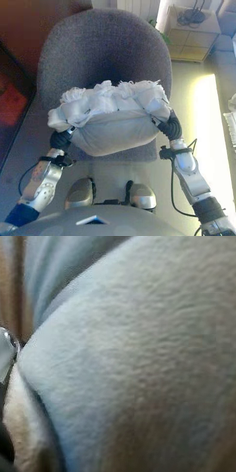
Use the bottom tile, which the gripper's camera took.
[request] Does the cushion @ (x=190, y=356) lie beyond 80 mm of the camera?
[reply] nope
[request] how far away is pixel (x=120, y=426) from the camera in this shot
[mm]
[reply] ~62 mm
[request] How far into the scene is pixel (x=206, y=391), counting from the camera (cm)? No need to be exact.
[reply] ~7 cm
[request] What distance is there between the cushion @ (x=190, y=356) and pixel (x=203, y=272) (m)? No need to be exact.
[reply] ~0.02 m
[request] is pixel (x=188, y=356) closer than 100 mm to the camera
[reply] yep
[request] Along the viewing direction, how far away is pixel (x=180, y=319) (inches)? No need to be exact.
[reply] ~3 in
